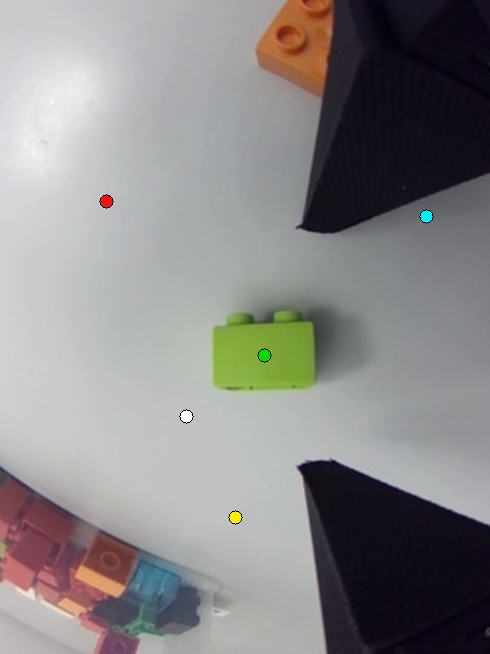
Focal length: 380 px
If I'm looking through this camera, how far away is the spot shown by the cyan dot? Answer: Close to 12.0 cm.
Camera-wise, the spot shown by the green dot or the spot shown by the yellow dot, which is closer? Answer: The spot shown by the green dot sits closer.
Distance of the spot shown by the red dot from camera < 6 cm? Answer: no
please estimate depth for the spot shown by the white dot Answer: Around 16.2 cm.
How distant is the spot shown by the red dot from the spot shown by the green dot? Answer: Looks like 8.2 cm.
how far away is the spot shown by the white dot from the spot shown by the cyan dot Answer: Around 12.9 cm, point to point.
